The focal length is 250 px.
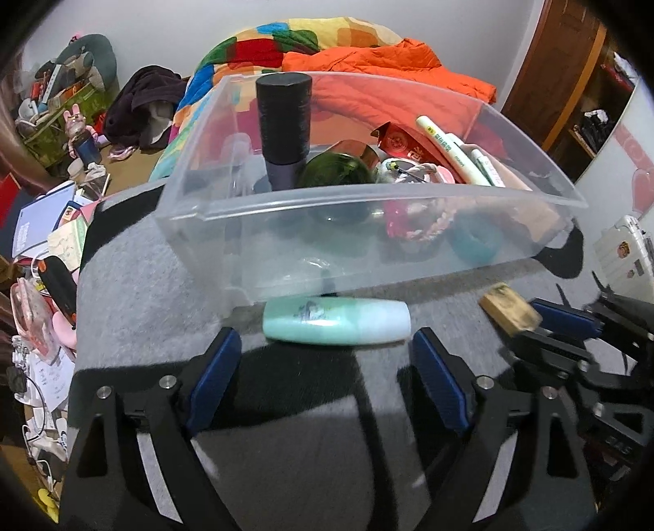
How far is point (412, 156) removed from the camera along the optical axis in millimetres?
173

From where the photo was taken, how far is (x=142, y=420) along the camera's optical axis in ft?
0.17

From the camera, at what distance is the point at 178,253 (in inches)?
2.89

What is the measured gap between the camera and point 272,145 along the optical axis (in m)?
0.11

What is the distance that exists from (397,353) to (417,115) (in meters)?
0.21

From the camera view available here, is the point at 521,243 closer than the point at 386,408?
No

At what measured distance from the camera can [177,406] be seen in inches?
2.39

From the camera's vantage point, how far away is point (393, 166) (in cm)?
15.0

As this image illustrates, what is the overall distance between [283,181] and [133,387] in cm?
13.7

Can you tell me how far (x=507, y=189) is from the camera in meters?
0.09

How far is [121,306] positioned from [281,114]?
139mm

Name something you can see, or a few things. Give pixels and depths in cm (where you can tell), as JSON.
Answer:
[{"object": "mint-green bottle", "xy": [336, 321], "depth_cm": 11.1}, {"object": "grey cloth", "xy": [135, 295], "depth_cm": 11.7}, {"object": "clear bin", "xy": [368, 229]}]

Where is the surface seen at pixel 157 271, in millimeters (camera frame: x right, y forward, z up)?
(-102, 126, -4)

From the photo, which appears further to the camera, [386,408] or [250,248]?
[386,408]

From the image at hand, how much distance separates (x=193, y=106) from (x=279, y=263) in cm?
63.8

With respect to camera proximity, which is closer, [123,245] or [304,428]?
[304,428]

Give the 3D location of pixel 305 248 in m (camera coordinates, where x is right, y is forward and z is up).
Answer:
(-0.008, 0.090, 0.005)

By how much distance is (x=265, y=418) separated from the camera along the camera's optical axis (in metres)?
0.10
